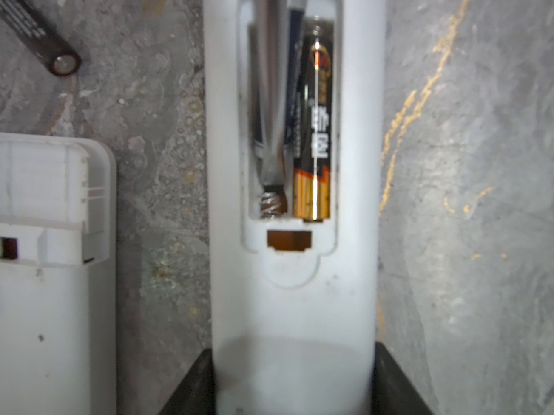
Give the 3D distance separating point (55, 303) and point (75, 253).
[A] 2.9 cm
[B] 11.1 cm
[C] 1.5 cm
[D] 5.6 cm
C
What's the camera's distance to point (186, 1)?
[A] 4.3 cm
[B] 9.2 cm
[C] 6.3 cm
B
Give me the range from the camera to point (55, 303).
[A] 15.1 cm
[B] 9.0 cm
B
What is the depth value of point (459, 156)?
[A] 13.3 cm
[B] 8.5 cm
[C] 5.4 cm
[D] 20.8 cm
B
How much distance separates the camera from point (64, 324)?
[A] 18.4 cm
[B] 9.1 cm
B
